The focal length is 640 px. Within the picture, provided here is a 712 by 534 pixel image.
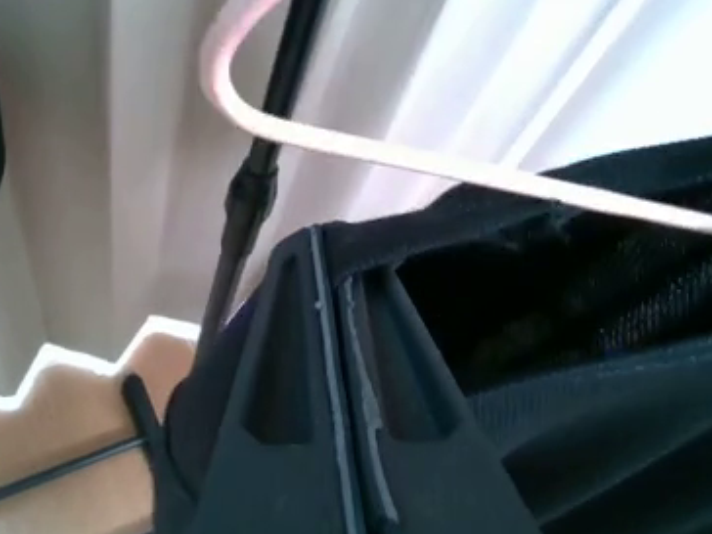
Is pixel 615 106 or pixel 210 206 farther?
pixel 615 106

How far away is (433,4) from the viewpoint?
743mm

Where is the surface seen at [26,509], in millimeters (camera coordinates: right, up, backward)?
(-548, -405, -976)

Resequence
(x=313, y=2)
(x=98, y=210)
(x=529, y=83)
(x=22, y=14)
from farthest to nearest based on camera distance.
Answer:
(x=529, y=83) > (x=98, y=210) > (x=22, y=14) > (x=313, y=2)

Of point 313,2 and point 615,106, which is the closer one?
point 313,2

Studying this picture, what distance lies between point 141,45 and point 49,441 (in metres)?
0.769

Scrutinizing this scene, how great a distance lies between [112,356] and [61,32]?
0.706m

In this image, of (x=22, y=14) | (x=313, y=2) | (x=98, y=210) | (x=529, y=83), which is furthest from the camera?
(x=529, y=83)

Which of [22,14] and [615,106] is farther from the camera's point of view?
[615,106]

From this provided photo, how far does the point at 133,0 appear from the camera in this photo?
544 mm

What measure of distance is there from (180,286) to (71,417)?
0.344m

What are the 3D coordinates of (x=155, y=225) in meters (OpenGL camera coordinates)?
(-0.275, 0.057, -0.835)

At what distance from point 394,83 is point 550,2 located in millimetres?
217

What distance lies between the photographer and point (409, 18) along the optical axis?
2.456 ft

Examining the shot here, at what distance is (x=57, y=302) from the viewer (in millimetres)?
883

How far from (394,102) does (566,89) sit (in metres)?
0.312

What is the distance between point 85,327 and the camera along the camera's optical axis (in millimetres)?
978

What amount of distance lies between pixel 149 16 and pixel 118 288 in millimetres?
471

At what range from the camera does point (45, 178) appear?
666 mm

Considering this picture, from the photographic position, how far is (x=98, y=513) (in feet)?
3.316

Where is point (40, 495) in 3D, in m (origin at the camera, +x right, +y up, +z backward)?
(-0.534, -0.388, -0.996)

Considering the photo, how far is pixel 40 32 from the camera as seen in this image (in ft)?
1.695

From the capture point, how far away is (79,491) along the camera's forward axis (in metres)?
1.021
